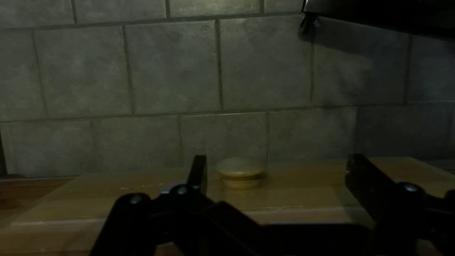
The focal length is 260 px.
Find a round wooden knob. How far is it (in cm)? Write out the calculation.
Position in the image: (240, 171)
Edges: (218, 171), (263, 175)
Span in the image = √((263 - 218)² + (175 - 171)²) = 45 px
Real span ≈ 3.8 cm
Distance = focal length × real span / span in the image = 260 × 3.8 / 45 = 22.0 cm
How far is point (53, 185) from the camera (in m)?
0.85
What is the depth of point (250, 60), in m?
0.86
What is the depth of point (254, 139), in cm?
90.9
